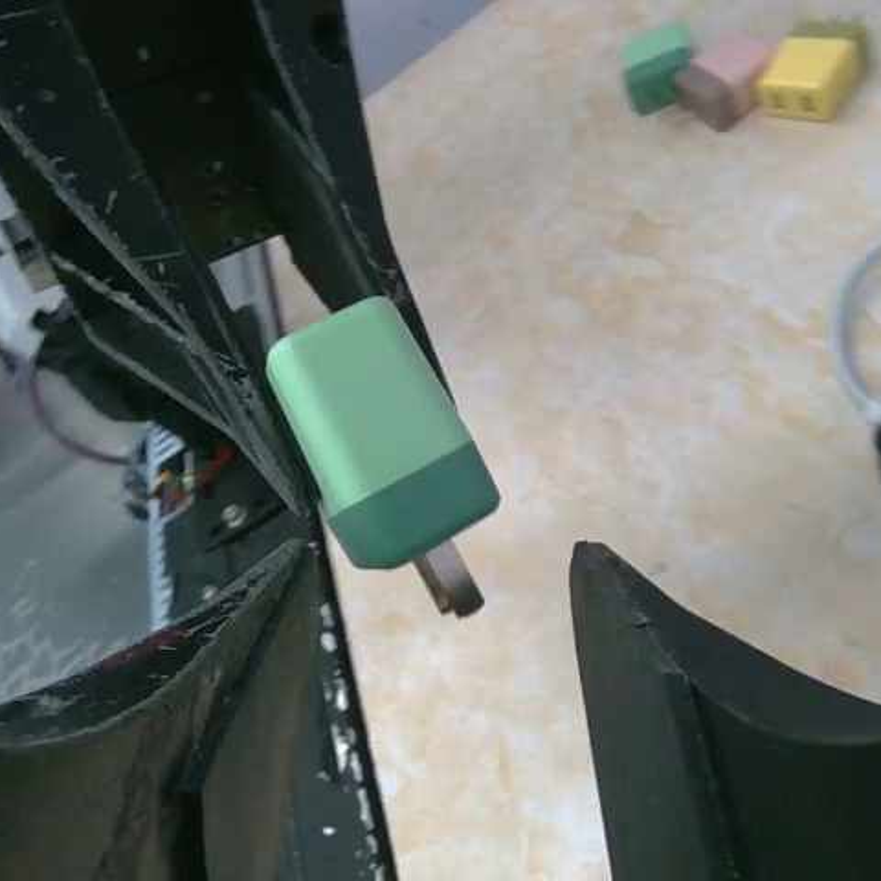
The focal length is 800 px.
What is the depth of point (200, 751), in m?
0.082
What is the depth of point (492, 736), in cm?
36.2
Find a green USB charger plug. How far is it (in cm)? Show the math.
Position in the image: (408, 487)
Opposite edges: (320, 322), (434, 550)
Apparent size = √((434 − 320)² + (550 − 322)²) = 255 px
Actual size ≈ 4.5 cm
Distance = focal length × actual size / apparent size = 800 × 4.5 / 255 = 14.1 cm
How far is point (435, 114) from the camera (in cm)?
61.7
